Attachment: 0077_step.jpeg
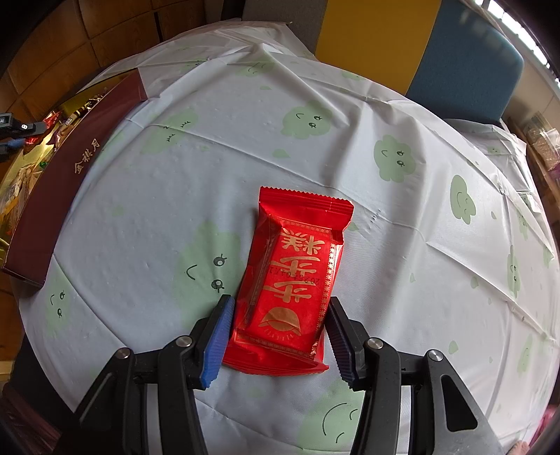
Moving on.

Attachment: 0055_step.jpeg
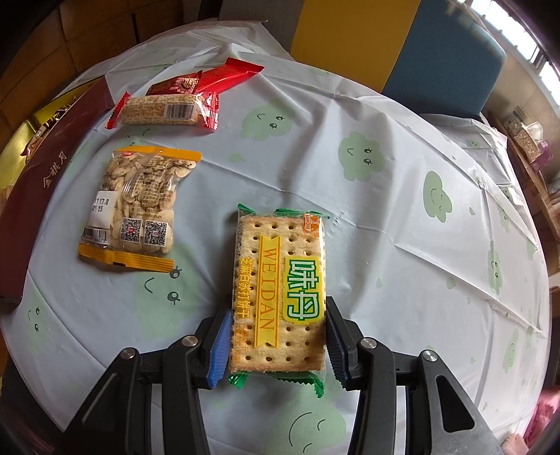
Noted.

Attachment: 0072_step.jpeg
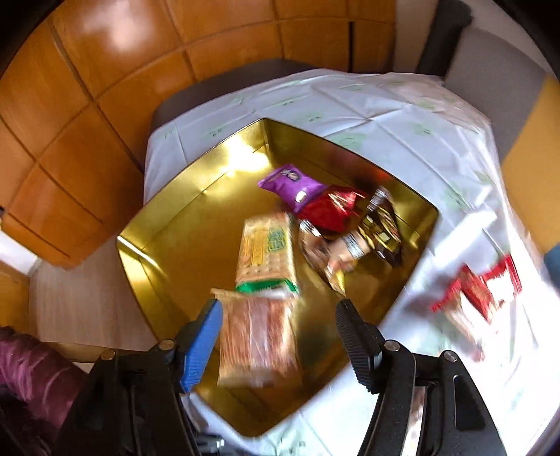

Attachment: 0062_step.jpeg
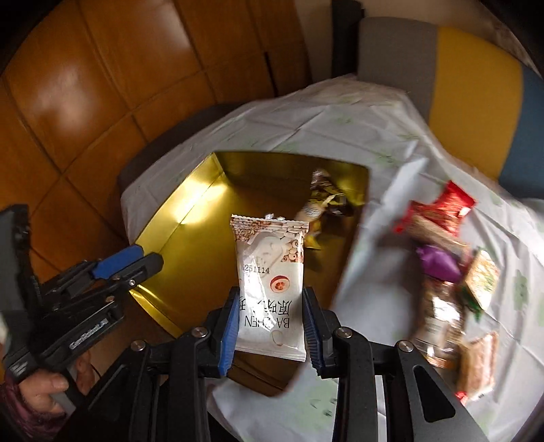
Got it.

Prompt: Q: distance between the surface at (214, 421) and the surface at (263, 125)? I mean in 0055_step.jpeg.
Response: 9.0 inches.

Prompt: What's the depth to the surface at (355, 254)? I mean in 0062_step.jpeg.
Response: 9.2 inches.

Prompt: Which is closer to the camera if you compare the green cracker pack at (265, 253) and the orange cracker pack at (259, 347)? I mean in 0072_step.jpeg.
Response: The orange cracker pack.

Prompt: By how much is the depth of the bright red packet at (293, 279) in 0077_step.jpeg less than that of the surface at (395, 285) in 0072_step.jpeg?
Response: 3.0 inches.

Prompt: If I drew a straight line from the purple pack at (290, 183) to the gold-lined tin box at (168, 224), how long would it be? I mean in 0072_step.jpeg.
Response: 7.2 inches.

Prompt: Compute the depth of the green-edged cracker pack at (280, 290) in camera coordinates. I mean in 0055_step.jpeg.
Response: 4.2 inches.

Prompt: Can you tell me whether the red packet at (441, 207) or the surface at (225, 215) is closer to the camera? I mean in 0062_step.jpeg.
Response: The red packet at (441, 207).

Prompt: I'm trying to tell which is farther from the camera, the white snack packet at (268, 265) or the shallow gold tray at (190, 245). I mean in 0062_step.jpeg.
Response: The shallow gold tray.

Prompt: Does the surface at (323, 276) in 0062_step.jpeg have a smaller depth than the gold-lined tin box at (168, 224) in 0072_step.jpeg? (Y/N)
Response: Y.

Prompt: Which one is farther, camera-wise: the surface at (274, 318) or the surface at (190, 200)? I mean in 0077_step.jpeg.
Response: The surface at (190, 200).

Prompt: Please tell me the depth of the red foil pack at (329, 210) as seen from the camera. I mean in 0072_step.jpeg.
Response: 8.8 inches.

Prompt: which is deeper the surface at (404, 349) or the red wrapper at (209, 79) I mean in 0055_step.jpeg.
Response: The red wrapper at (209, 79).

